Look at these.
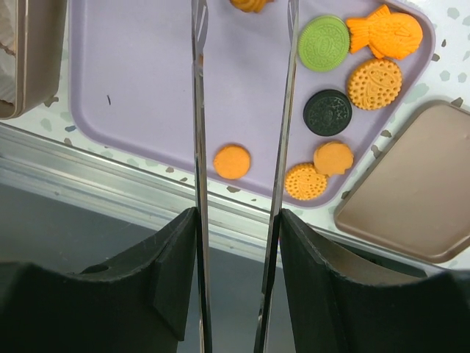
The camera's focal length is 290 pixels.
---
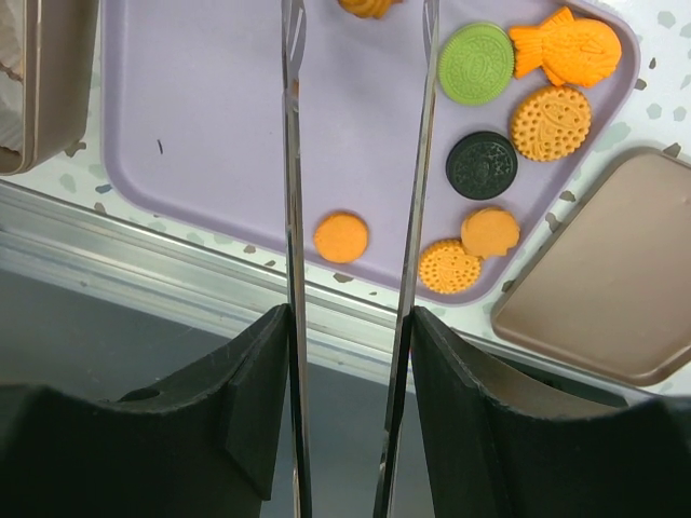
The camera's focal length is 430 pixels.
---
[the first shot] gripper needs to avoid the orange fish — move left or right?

left

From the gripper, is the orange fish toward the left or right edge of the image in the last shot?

right

